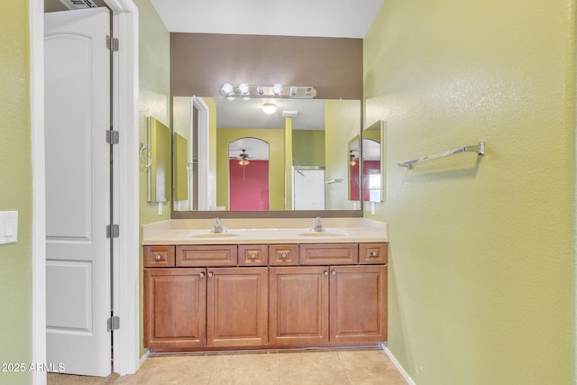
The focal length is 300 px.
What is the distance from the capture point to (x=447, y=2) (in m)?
1.39

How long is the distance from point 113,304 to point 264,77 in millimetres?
2089

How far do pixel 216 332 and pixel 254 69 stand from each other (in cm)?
214

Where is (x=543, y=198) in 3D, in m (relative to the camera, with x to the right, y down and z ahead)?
(0.77, 0.02, 0.90)

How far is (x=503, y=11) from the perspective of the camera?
105 cm

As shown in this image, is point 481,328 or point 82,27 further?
point 82,27

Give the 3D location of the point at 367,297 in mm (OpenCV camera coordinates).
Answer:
(573, 767, 2158)

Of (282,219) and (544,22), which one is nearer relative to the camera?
(544,22)

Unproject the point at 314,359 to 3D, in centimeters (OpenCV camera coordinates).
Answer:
(18, 117, 208)

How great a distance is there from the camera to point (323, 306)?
213cm

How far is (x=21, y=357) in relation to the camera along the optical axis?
1021 mm

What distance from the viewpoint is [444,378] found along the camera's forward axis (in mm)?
1427

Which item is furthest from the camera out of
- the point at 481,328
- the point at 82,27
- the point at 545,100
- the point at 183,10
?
the point at 183,10

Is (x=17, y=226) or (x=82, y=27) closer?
(x=17, y=226)

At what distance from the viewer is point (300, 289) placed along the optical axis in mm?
2127

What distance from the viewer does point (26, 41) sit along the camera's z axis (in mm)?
1022

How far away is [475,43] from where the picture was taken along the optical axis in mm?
1197

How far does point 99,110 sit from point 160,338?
61.4 inches

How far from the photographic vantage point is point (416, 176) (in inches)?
67.3

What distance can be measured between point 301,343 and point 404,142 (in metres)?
1.55

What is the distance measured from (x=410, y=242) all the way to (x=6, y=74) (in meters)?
1.97

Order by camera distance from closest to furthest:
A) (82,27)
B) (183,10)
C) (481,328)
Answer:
1. (481,328)
2. (82,27)
3. (183,10)

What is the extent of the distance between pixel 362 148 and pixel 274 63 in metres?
1.08
